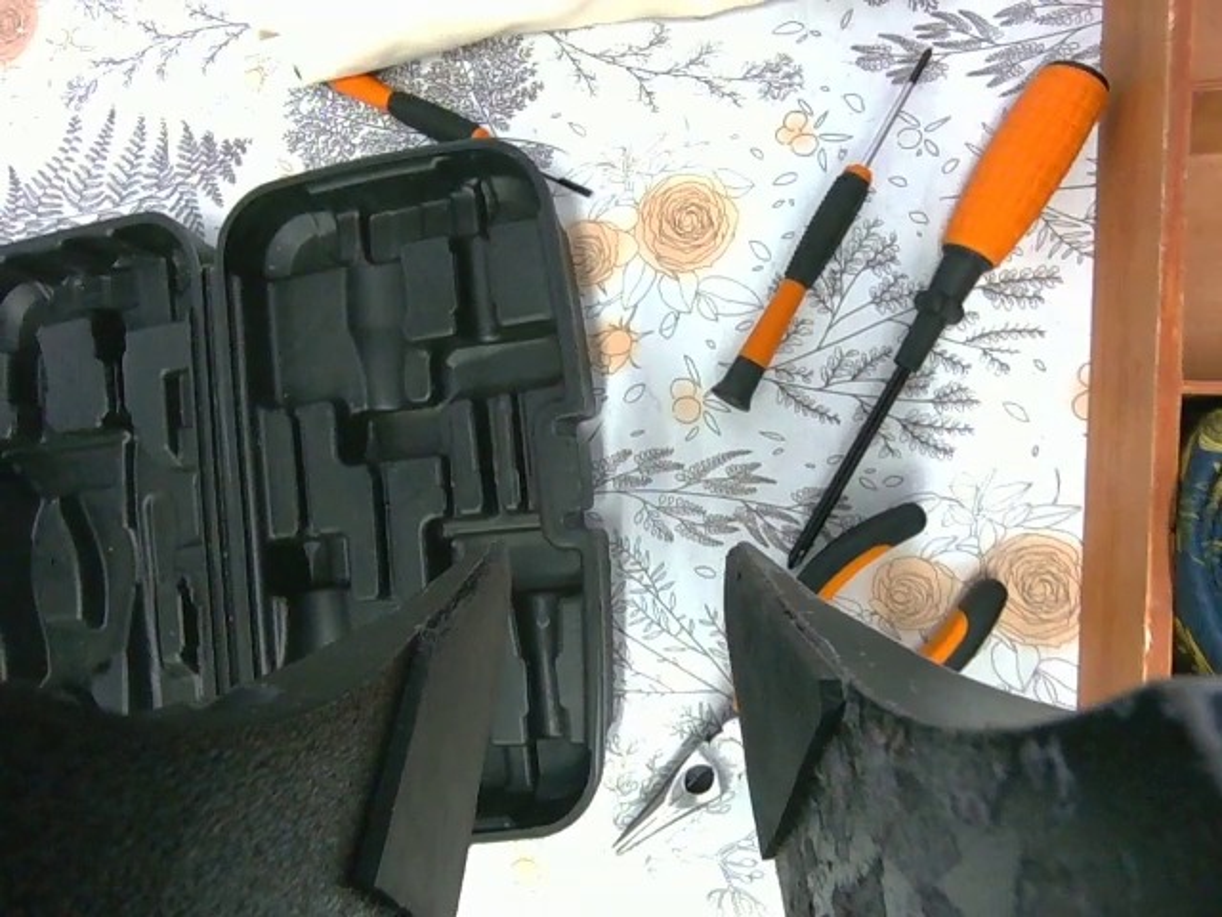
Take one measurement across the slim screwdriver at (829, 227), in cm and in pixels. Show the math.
Real span ≈ 14.6 cm
Endpoints: (727, 404), (931, 51)
Span in pixels = √((931 − 727)² + (404 − 51)²) = 408 px
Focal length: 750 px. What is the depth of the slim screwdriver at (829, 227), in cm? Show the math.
Depth = focal length × real span ÷ span in pixels = 750 × 14.6 ÷ 408 = 26.8 cm
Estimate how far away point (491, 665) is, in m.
0.131
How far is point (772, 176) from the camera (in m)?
0.278
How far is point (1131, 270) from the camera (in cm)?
22.4
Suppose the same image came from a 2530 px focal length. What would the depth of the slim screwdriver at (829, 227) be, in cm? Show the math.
Depth = focal length × real span ÷ span in pixels = 2530 × 14.6 ÷ 408 = 90.5 cm
